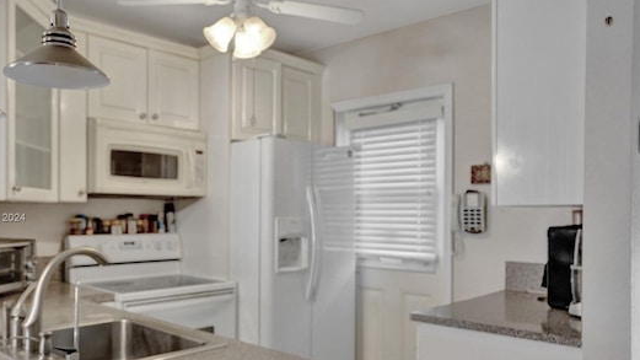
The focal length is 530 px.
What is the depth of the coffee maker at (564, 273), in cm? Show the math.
Edge pixels: (563, 225), (560, 310)
True size ≈ 33.9 cm
Size in pixels = √((563 − 560)² + (310 − 225)²) = 85 px
Distance from the camera = focal length × true size ÷ size in pixels = 530 × 33.9 ÷ 85 = 211.4 cm
